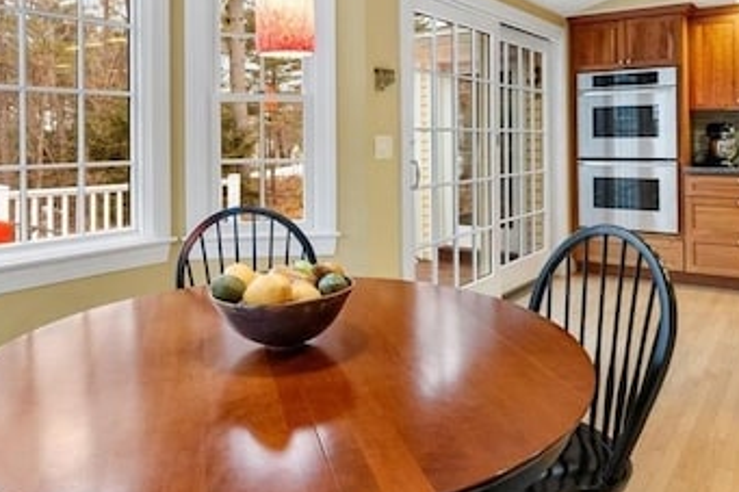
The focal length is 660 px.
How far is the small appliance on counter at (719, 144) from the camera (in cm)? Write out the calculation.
Endpoints: (721, 121), (721, 166)
Real size ~ 38.8 cm
Apparent size = 166 - 121 = 45 px
Depth = focal length * real size / apparent size = 660 * 38.8 / 45 = 569.1 cm
